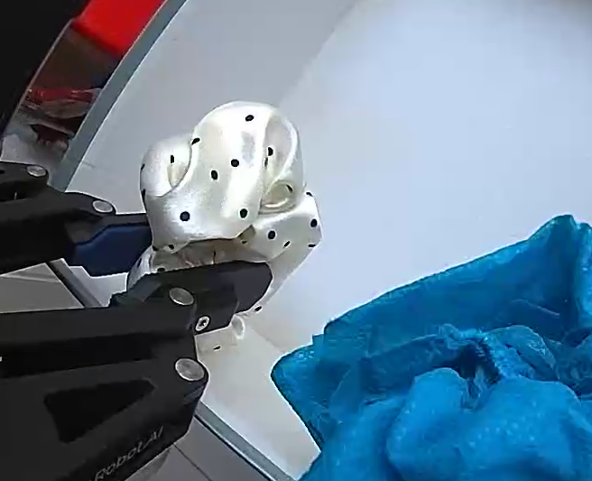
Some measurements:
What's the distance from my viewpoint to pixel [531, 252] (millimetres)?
around 95 millimetres
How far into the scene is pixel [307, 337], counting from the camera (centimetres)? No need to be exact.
around 24 centimetres
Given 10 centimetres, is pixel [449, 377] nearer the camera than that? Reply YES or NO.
YES
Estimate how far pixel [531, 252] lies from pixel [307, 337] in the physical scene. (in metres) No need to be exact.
around 0.15 metres
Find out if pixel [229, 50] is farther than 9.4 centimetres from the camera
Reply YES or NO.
YES
